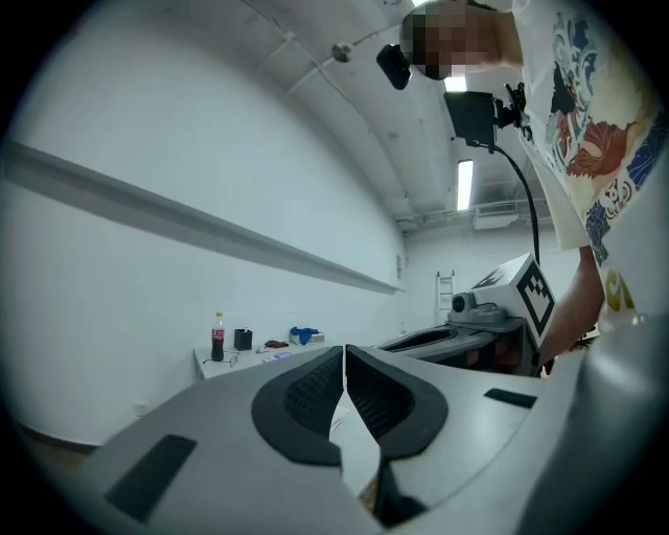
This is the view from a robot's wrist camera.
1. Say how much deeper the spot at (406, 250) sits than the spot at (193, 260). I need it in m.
by 3.35m
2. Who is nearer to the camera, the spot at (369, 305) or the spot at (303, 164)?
The spot at (303, 164).
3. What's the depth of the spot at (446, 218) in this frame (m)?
3.24m or so.
